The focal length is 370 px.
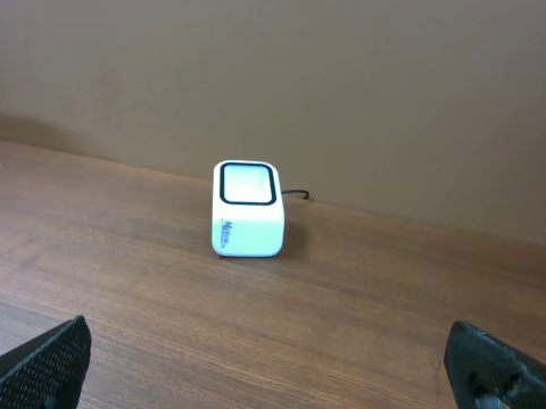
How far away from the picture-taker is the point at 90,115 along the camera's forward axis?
707mm

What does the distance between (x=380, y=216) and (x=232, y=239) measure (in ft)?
0.924

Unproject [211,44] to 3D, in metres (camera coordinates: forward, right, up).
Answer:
(0.587, -0.099, 0.256)

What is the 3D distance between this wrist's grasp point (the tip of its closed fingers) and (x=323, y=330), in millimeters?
291

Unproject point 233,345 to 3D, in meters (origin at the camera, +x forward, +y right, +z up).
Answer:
(0.337, -0.036, -0.130)

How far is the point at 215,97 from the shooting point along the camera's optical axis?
24.48 inches

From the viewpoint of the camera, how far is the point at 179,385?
0.295m

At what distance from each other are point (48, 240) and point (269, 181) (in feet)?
0.959

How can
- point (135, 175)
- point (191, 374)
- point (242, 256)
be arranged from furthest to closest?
point (135, 175)
point (242, 256)
point (191, 374)

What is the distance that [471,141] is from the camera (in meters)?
0.541

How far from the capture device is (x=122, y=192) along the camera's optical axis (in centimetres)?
60.9

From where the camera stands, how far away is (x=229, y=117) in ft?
2.066

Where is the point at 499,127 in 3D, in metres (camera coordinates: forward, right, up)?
(0.523, 0.322, 0.109)

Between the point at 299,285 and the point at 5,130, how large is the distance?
75.2 centimetres

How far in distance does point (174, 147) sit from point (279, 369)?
0.481 m

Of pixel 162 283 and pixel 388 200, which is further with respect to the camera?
pixel 388 200

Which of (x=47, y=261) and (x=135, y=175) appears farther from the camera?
(x=135, y=175)

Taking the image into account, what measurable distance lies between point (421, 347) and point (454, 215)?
0.994 feet

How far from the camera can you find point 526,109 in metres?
0.505

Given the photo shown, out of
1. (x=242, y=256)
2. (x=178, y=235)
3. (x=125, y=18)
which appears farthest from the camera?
(x=125, y=18)

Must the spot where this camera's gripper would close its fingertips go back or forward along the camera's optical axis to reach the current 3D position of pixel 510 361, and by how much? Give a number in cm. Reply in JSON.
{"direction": "back", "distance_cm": 2.3}

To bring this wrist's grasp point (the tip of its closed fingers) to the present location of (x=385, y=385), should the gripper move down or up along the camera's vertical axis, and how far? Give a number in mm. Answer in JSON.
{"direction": "down", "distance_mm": 120}

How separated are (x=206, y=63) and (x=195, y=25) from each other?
0.058 m

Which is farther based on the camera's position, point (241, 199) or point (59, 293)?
point (241, 199)

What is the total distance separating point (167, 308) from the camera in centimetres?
37.3

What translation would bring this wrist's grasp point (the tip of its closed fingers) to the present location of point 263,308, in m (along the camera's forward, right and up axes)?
(0.293, -0.009, -0.075)

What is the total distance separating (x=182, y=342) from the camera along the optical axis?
0.335 m
